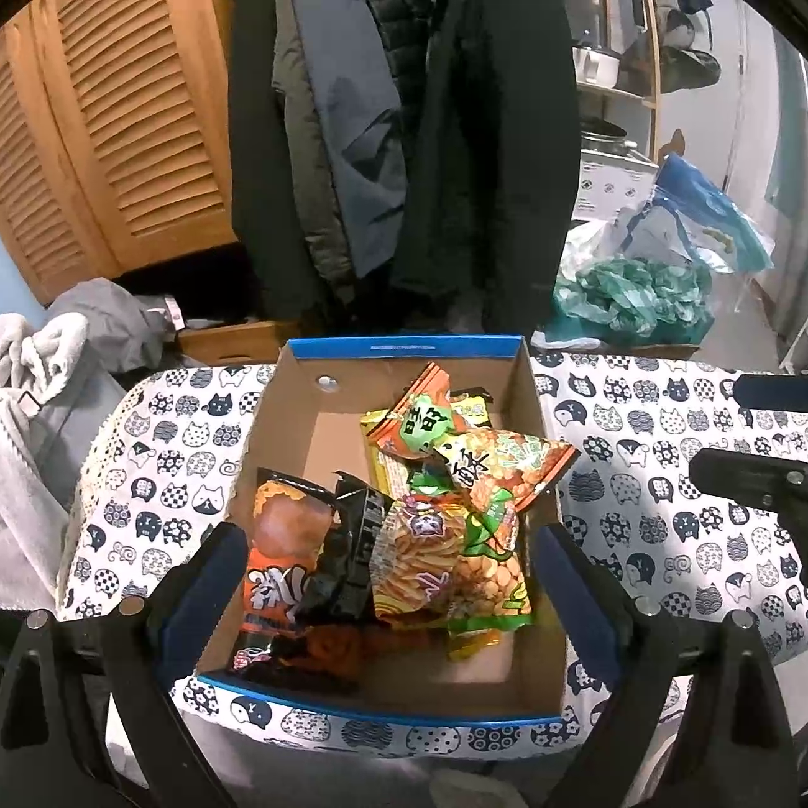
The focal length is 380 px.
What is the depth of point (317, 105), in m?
0.370
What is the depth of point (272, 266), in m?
0.578
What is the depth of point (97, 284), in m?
0.590
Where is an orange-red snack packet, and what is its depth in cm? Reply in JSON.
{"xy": [423, 416], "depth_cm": 28.7}
